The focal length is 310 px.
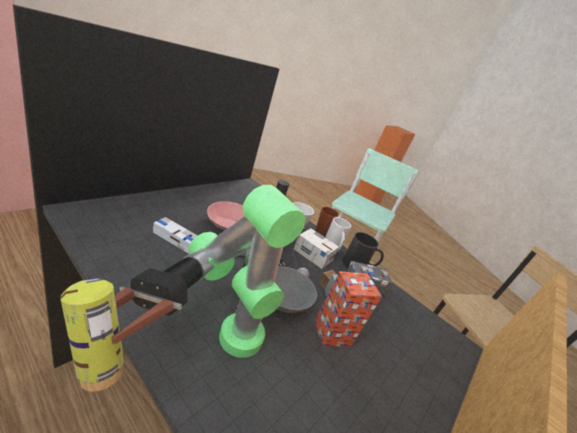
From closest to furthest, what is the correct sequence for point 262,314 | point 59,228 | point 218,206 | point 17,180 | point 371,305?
1. point 262,314
2. point 371,305
3. point 59,228
4. point 218,206
5. point 17,180

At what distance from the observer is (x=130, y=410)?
1.212m

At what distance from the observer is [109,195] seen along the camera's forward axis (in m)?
1.023

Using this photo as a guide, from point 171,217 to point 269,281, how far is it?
0.564 meters

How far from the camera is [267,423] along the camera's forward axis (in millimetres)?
571

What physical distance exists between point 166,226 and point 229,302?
0.307m

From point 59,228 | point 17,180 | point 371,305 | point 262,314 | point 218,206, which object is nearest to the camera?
point 262,314

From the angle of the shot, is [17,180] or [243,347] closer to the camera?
[243,347]

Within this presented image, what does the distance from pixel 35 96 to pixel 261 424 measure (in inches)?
35.27

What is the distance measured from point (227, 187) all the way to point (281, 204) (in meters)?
0.860

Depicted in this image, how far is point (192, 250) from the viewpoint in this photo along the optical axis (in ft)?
2.270

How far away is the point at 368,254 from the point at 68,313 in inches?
32.89

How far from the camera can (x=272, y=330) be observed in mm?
752

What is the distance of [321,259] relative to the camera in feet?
3.322

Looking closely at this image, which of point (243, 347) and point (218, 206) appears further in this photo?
point (218, 206)

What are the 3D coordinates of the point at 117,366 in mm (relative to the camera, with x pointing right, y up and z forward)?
(-251, -220, 454)

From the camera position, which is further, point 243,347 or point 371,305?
point 371,305

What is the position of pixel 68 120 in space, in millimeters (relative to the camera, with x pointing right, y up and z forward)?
(-587, 257, 825)

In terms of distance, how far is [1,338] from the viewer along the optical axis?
4.243 feet

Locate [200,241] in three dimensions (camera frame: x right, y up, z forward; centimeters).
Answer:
(-19.5, -5.5, 68.9)

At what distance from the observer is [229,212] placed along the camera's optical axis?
1.121 metres

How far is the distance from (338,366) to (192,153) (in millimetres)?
880

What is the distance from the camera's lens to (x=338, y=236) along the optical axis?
3.595 ft
